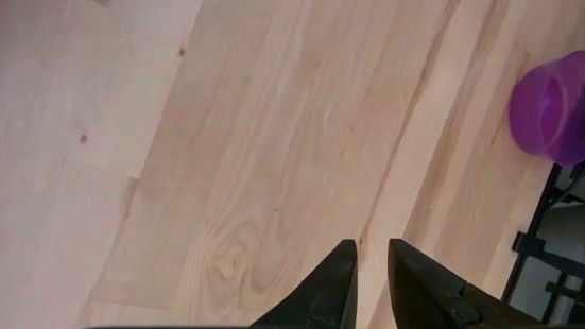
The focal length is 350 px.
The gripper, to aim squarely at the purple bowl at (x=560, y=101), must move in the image up.
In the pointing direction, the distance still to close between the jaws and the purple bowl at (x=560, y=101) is 0.322 m.
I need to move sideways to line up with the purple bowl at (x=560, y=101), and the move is 0.246 m right.
